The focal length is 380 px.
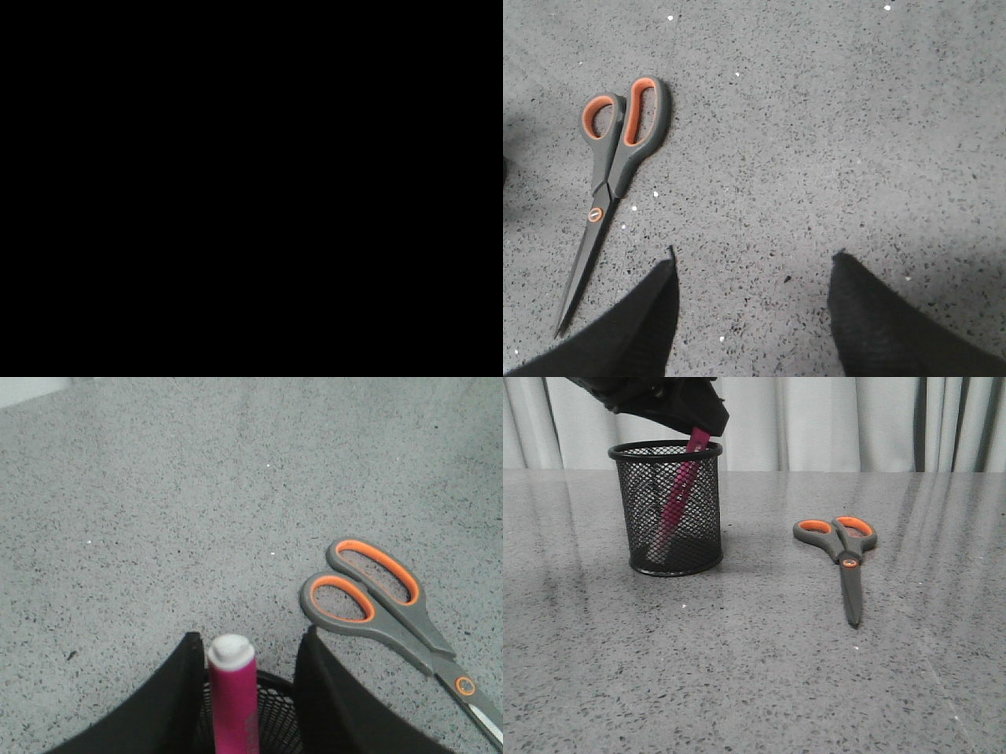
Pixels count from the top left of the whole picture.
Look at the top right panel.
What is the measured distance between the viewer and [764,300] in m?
0.222

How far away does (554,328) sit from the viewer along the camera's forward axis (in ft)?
0.814

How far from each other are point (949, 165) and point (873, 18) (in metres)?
0.131

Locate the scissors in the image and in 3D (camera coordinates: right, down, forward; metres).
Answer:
[614, 168], at (-0.105, -0.009, 0.283)

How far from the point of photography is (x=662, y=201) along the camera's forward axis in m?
0.271

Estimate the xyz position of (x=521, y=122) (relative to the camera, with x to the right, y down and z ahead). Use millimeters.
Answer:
(-213, -52, 350)

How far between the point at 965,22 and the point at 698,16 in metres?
0.215

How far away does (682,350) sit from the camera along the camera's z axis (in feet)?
0.734

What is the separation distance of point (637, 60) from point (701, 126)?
10.6 cm

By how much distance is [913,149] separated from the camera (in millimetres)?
235

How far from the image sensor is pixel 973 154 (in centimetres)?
22.4

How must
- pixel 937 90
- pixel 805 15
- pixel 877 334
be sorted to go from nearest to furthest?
pixel 877 334
pixel 937 90
pixel 805 15

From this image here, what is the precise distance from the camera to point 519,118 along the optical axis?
1.162ft

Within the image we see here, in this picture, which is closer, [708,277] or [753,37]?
[708,277]

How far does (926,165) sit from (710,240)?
0.459 feet

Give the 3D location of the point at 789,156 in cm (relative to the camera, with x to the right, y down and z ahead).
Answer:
(2.1, -1.6, 25.8)

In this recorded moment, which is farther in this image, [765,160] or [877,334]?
[765,160]

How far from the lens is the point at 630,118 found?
0.300m
